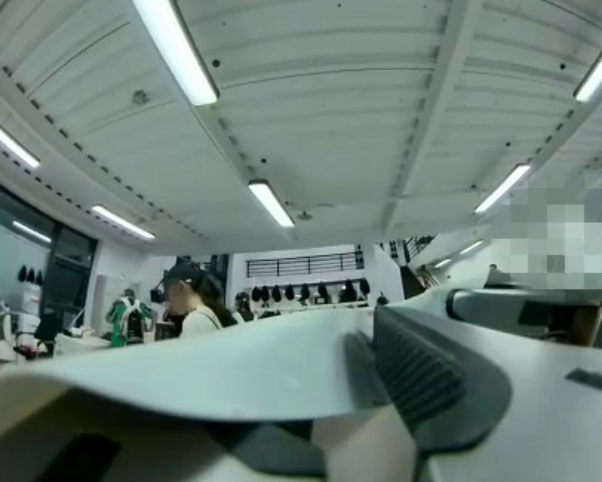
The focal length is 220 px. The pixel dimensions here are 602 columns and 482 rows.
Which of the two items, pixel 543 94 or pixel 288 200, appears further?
pixel 288 200

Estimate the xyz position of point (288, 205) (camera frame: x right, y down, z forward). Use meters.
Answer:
(-0.201, -0.542, 3.431)

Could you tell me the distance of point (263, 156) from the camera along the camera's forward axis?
7.595 ft

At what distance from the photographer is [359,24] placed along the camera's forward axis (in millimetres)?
975

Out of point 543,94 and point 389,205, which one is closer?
point 543,94

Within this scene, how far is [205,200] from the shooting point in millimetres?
3266

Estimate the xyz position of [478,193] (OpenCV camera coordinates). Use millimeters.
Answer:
(2913, -709, 2903)

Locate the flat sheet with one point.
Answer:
(171,365)

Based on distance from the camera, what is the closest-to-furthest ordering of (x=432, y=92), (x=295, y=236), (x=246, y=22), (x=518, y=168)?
(x=246, y=22) < (x=432, y=92) < (x=518, y=168) < (x=295, y=236)

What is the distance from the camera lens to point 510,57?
0.873m

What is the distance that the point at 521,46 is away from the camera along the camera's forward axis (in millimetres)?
759

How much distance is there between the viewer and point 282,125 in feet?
6.206

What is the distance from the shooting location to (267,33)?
1088mm

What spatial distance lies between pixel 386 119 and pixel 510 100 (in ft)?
4.229

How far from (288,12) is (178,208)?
3.262 meters

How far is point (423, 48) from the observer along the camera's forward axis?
104.2cm

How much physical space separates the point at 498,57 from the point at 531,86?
59.8cm

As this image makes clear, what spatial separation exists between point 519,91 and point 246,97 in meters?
2.488
